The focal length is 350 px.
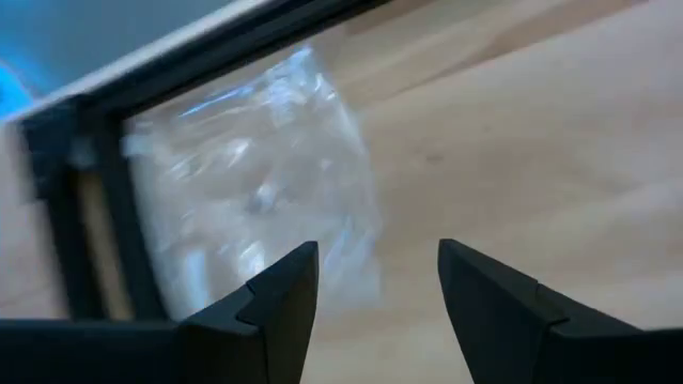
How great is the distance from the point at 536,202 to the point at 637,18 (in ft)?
0.348

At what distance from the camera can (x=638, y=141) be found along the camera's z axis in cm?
17.5

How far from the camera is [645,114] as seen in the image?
17.5 centimetres

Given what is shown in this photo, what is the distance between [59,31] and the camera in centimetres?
28.6

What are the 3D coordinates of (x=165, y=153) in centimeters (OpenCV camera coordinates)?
(-12.9, -2.8, 25.3)

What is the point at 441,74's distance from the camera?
203 millimetres

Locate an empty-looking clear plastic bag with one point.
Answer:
(255, 203)

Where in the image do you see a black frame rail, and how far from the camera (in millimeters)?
[129, 219], 254 millimeters

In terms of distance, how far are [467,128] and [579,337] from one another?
0.534 feet

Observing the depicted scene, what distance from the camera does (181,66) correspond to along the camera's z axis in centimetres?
24.8

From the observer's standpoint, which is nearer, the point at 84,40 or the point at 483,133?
the point at 483,133

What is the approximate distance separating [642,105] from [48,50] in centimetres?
42.1

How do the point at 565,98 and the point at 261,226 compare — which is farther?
the point at 261,226

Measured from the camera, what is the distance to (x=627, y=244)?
6.93 inches

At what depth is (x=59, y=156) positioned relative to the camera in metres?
0.272

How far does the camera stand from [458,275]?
0.088 m

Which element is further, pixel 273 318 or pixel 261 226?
pixel 261 226

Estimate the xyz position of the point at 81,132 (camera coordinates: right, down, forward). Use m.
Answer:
(-0.200, -0.046, 0.265)

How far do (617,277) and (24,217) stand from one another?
0.422m
